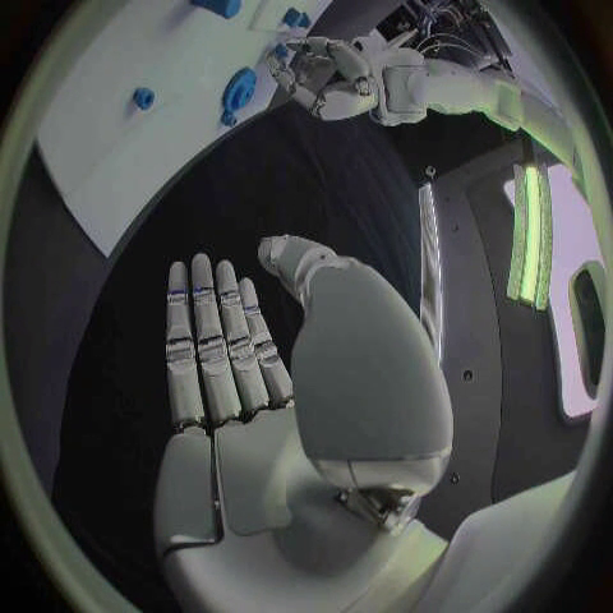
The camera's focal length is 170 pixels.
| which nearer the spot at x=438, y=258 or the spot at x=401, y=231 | spot at x=401, y=231 |
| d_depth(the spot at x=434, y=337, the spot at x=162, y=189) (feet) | 4.2 |
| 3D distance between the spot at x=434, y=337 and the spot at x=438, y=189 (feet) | 5.8 |
